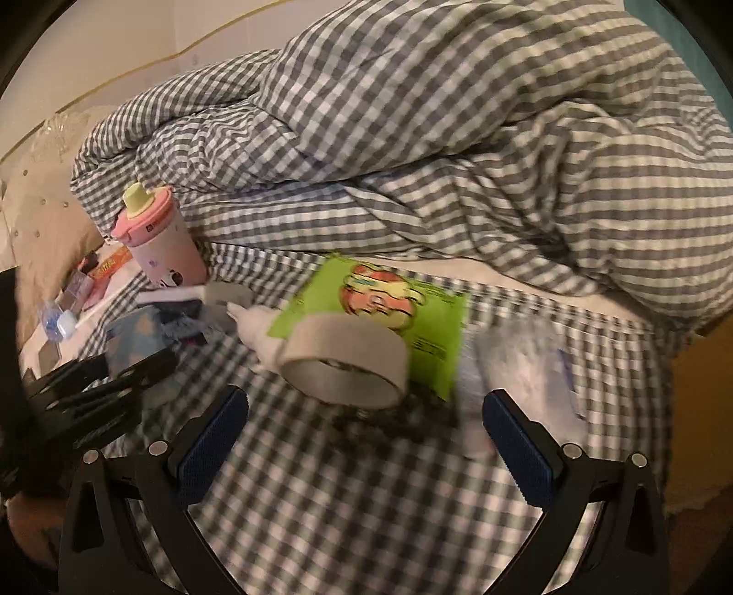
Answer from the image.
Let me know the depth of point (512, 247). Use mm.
About 252 millimetres.
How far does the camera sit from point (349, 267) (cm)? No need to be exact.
About 23 centimetres.
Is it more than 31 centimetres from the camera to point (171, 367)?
No.
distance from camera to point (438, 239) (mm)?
About 280 millimetres.
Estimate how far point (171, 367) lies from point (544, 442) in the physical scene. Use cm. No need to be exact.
About 21 centimetres.
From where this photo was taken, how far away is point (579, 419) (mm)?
About 120 millimetres.
